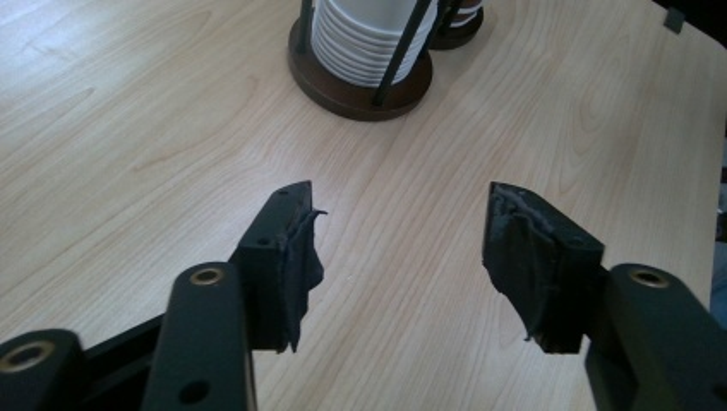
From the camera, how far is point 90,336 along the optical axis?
0.543 ft

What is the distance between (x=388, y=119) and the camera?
0.260 metres

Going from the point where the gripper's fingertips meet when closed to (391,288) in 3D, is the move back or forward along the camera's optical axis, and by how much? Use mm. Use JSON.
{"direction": "forward", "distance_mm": 96}

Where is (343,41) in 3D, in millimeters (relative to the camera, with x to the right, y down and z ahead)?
(-12, -101, 228)

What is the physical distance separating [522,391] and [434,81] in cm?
22.0

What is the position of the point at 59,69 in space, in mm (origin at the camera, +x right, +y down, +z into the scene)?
(-180, -81, 219)

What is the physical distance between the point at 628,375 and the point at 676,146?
0.362m

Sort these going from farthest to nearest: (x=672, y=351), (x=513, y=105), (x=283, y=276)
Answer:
(x=513, y=105) > (x=283, y=276) > (x=672, y=351)

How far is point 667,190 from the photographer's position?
11.90 inches

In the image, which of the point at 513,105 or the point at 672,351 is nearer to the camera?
the point at 672,351

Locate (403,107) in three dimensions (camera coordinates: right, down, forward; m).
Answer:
(0.028, -0.068, 0.258)

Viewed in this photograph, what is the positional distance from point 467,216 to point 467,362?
0.293 ft

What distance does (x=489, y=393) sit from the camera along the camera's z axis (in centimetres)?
19.8

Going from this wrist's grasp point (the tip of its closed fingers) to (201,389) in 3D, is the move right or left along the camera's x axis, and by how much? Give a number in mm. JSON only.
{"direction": "left", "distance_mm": 31}

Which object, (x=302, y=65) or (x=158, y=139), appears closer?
(x=158, y=139)

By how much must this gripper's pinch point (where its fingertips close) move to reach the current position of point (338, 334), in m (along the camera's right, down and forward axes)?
(-0.022, 0.059, 0.079)

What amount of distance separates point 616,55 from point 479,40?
158 mm

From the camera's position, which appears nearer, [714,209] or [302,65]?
[302,65]

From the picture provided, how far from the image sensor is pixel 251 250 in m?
0.072

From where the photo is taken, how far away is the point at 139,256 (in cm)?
18.5

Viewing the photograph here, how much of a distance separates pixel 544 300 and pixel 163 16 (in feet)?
0.957

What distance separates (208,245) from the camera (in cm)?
19.6

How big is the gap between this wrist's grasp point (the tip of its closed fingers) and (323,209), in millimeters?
112

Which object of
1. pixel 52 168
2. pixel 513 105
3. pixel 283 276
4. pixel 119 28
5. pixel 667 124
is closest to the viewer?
pixel 283 276

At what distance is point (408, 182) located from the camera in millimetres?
244

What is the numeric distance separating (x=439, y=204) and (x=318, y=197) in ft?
0.259

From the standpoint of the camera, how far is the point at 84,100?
214 mm
